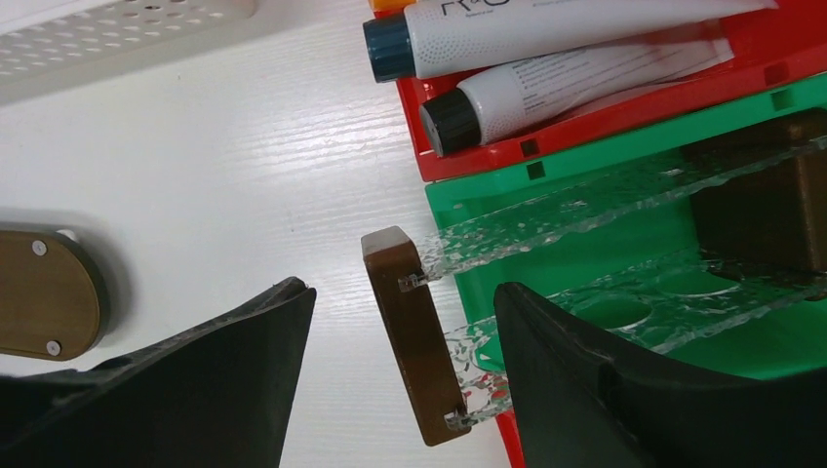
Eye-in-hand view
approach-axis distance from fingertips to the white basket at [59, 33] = 0.142 meters
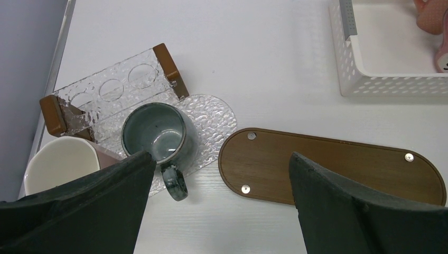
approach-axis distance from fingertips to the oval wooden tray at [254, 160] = 0.092 meters
